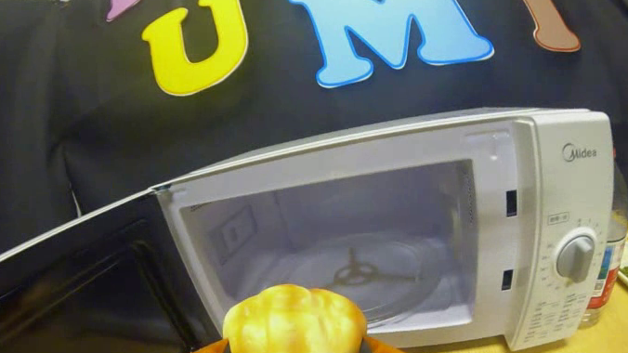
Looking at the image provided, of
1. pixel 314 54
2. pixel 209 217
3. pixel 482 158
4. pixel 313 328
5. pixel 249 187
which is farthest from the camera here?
pixel 314 54

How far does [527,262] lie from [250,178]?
212mm

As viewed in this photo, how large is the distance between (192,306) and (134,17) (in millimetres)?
825

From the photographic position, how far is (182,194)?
232 millimetres

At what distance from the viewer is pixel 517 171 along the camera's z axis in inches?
6.69

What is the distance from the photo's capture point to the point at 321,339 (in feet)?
0.36

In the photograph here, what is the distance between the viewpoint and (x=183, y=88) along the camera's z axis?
0.59 m

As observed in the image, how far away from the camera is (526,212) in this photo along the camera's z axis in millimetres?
171

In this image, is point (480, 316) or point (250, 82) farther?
point (250, 82)

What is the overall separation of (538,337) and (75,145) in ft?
3.44

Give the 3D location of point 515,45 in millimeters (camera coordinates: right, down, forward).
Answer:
(360, -292, 409)

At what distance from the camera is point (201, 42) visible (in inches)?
21.98

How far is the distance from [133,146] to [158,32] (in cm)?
32.8

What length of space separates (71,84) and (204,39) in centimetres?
50.3

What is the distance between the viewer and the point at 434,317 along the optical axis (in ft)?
0.78

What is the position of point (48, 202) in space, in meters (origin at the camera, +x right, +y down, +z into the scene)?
(-0.742, 0.042, 0.614)

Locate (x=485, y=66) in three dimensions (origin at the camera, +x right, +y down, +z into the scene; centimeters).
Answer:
(29.2, -23.0, 43.4)

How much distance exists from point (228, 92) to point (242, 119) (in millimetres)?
70

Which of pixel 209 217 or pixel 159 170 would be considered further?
pixel 159 170

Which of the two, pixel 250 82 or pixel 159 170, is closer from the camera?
pixel 250 82

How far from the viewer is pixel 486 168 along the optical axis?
177 millimetres

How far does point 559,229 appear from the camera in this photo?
0.15 m

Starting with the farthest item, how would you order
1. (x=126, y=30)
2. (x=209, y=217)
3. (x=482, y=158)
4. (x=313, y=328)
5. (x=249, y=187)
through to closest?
1. (x=126, y=30)
2. (x=209, y=217)
3. (x=249, y=187)
4. (x=482, y=158)
5. (x=313, y=328)
